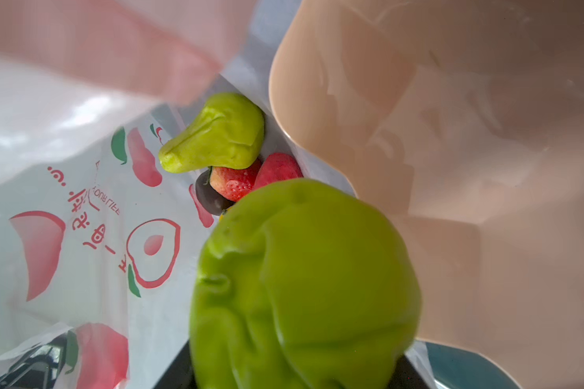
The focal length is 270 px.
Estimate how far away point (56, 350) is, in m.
0.179
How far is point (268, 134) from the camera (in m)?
0.244
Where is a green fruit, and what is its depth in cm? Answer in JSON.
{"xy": [223, 139], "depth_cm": 22.4}
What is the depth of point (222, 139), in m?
0.224
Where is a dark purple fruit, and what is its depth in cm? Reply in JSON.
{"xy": [210, 198], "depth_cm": 31.0}
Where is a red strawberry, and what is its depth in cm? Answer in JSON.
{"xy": [231, 181], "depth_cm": 27.0}
